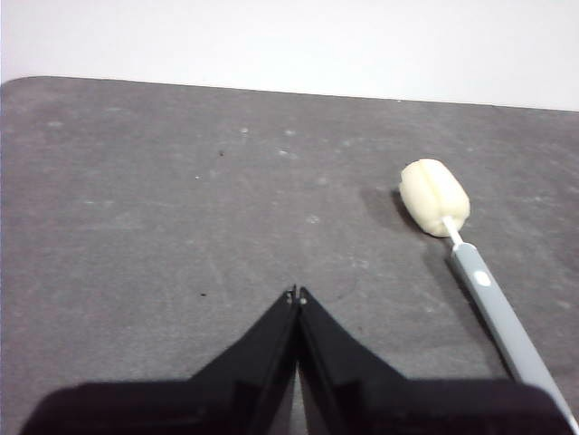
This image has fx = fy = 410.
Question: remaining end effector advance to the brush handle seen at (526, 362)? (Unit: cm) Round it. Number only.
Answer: 10

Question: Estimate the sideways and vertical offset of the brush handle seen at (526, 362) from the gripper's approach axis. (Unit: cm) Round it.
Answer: 15 right / 11 down

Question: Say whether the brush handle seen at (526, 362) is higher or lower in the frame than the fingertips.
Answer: lower

